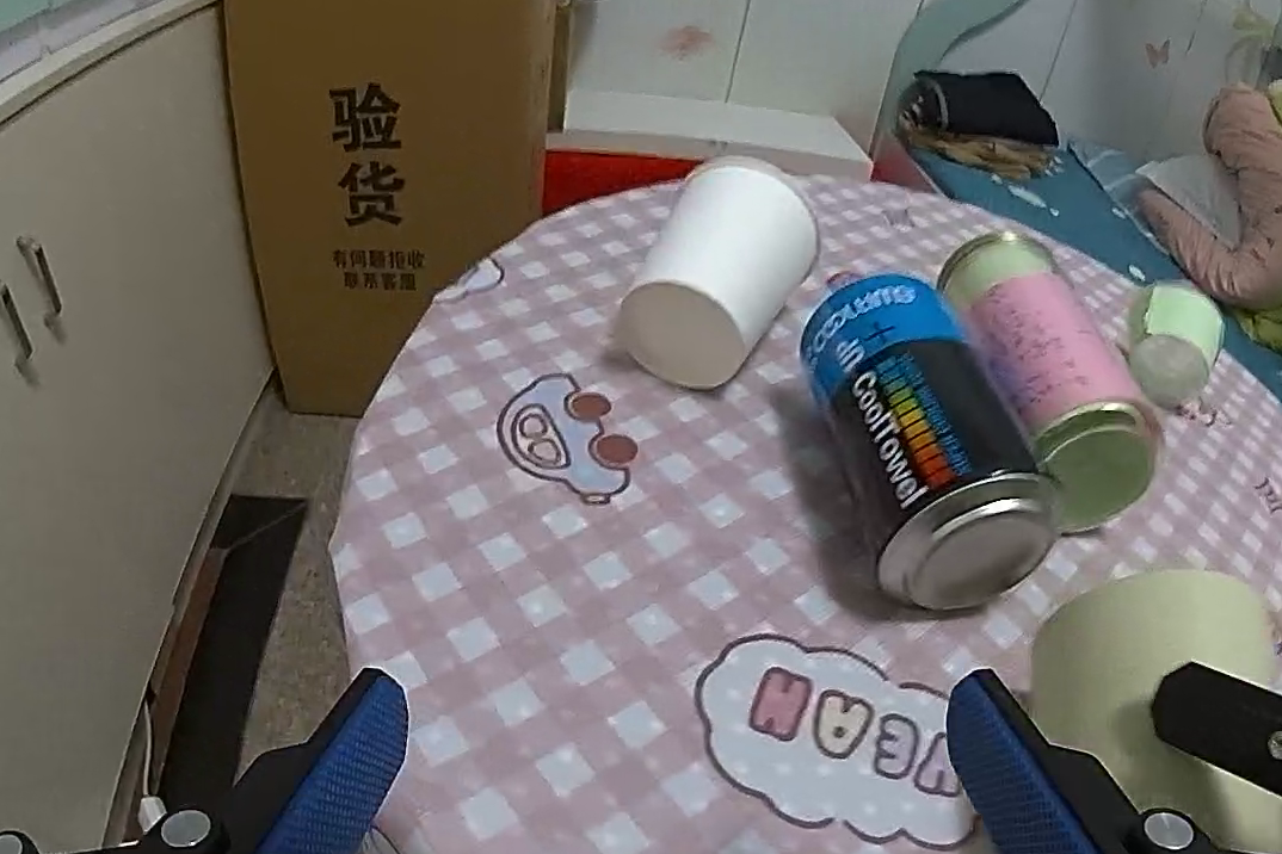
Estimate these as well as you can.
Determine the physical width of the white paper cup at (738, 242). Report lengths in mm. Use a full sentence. The white paper cup at (738, 242) is approximately 55 millimeters in width.
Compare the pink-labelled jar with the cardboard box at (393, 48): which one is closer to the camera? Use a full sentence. Of the pink-labelled jar and the cardboard box at (393, 48), the one in front from the camera's view is the pink-labelled jar.
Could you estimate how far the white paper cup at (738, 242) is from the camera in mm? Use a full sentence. The estimated depth of the white paper cup at (738, 242) from the camera is 278 millimeters.
